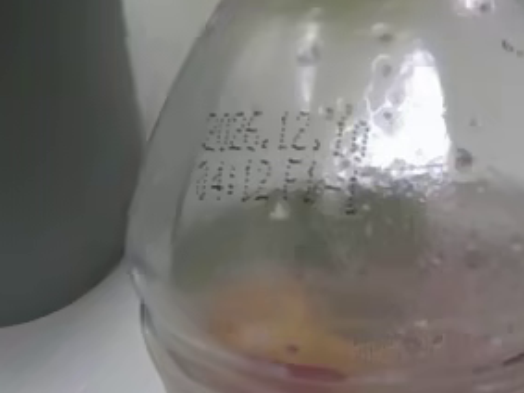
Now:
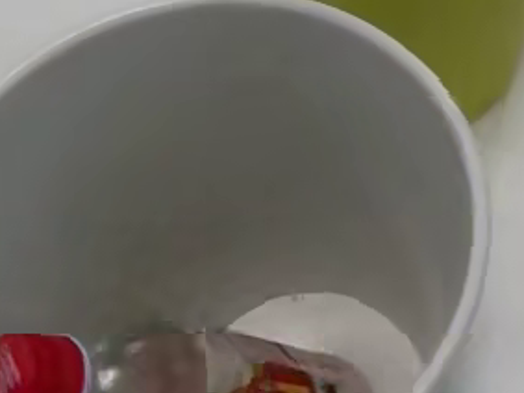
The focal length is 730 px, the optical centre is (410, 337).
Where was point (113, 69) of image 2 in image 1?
out of view
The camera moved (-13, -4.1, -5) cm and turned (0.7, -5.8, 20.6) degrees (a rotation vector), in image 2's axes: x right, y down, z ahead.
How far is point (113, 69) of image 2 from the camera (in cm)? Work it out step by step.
Same point in image 1: out of view, so can't triangulate
Estimated depth ≈ 29.3 cm
